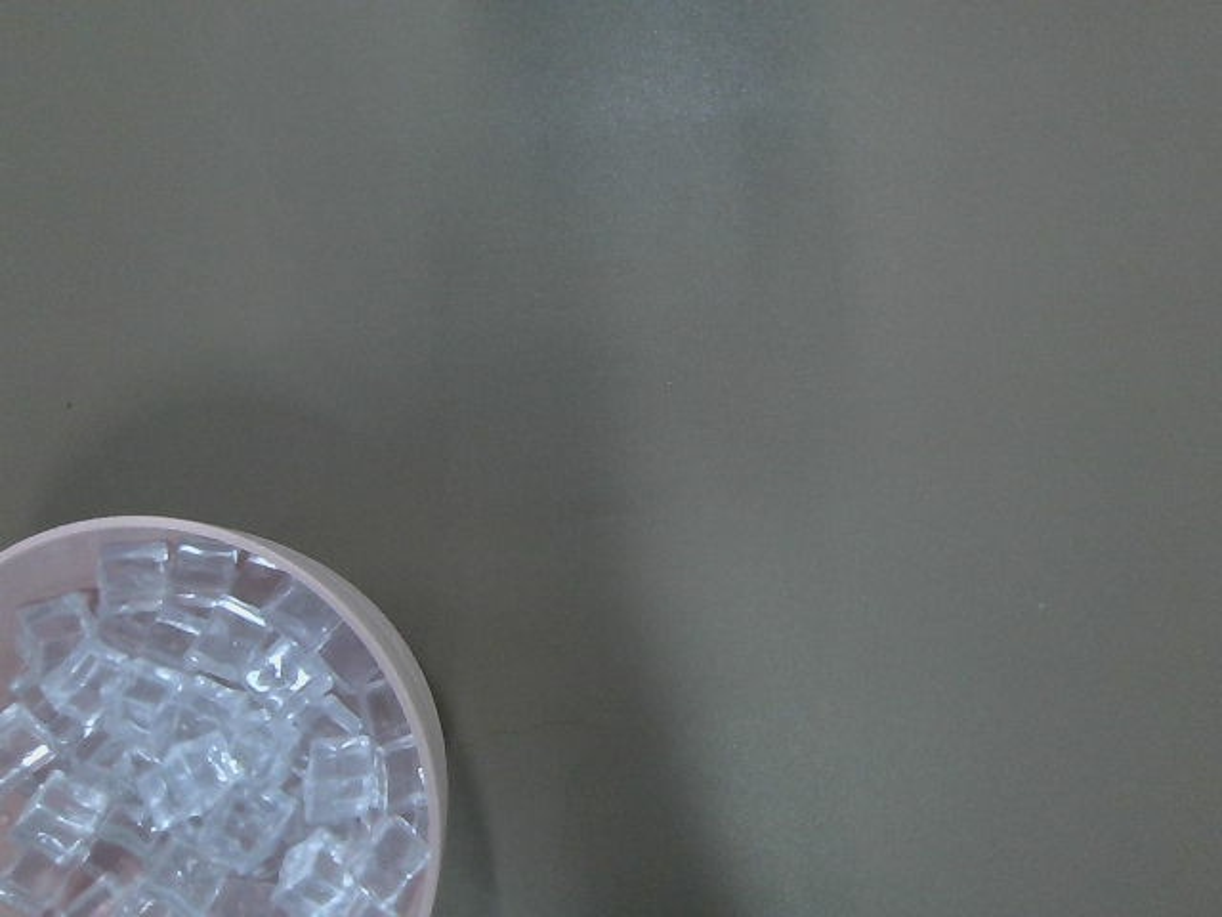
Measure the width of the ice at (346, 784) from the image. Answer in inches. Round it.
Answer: approx. 1 inch
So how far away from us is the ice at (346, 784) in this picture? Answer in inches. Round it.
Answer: approx. 13 inches
